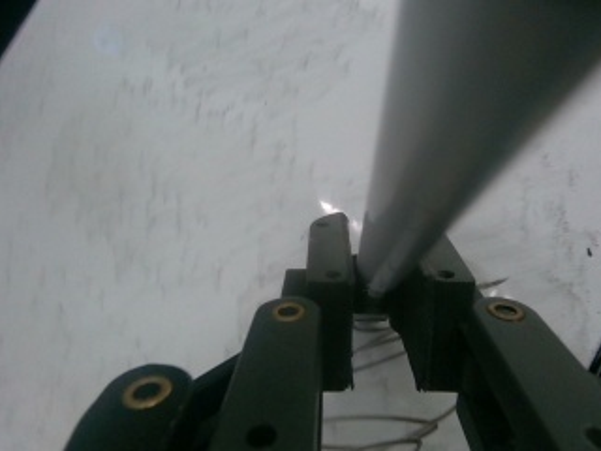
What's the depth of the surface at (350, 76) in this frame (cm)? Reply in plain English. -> Close to 15.0 centimeters.
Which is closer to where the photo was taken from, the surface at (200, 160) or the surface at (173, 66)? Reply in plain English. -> The surface at (200, 160), I think.
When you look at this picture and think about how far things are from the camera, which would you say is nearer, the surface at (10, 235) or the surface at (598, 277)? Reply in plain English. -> I'd say the surface at (598, 277).
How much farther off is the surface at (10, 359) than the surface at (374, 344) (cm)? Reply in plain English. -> Depth difference is 10.0 centimeters.
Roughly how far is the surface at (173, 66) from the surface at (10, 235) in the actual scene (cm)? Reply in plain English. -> Close to 13.1 centimeters.
